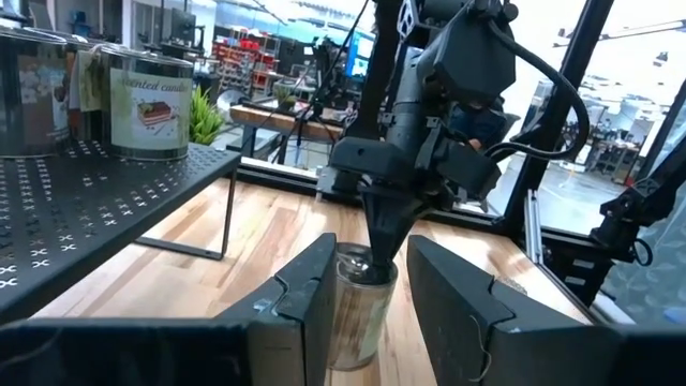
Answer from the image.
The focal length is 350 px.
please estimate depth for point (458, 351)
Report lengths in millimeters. Approximately 74 mm.
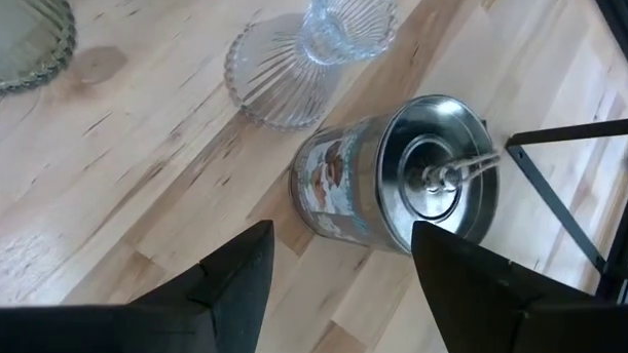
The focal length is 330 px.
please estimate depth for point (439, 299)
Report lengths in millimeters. Approximately 87 mm.
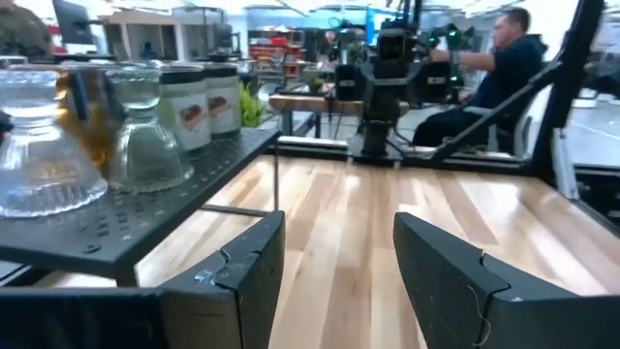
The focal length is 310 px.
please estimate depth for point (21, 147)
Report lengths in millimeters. Approximately 213 mm.
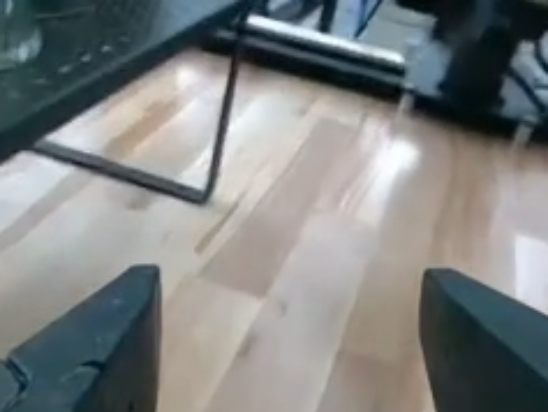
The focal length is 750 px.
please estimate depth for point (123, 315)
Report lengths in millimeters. Approximately 86 mm.
